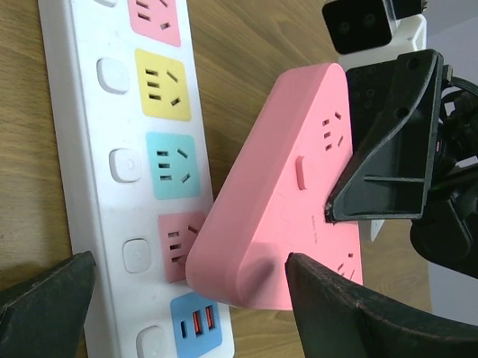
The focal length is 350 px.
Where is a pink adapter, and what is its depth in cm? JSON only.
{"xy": [266, 216], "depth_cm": 14.8}
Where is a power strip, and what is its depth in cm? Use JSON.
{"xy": [130, 138], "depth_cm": 16.7}
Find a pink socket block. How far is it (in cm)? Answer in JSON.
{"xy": [152, 17], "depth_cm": 18.2}
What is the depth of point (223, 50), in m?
0.276
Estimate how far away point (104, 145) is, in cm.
15.6
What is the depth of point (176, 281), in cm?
17.8
